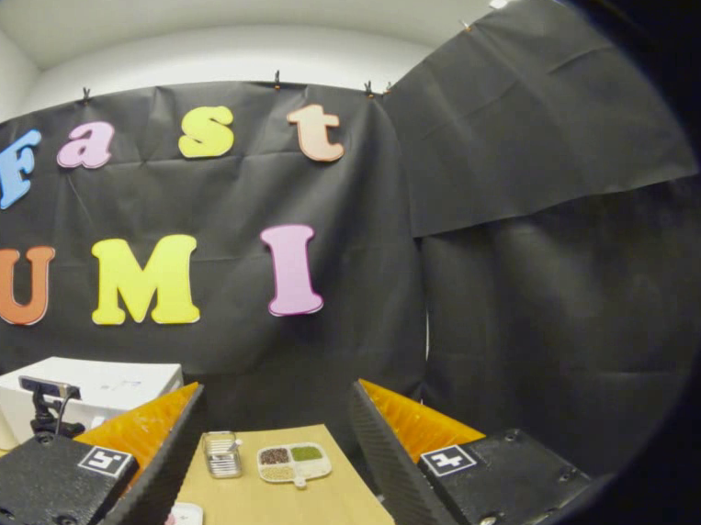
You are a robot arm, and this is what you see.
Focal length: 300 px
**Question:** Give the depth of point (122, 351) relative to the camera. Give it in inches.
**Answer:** 25.4 inches.

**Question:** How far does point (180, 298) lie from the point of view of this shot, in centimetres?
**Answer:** That's 75.6 centimetres.

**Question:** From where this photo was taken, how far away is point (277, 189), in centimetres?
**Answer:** Roughly 91.0 centimetres.

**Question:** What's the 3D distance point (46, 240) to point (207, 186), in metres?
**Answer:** 0.618 metres or so.

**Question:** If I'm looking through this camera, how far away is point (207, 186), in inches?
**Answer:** I'd estimate 32.9 inches.

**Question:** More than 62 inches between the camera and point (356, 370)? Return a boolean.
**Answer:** false

